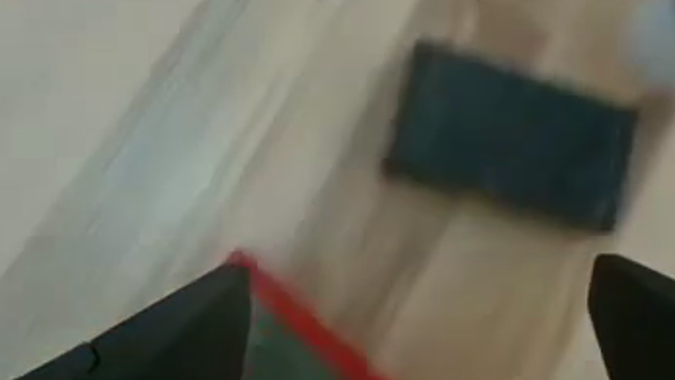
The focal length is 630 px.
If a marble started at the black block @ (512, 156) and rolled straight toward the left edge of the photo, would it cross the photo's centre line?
yes
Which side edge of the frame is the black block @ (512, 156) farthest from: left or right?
left
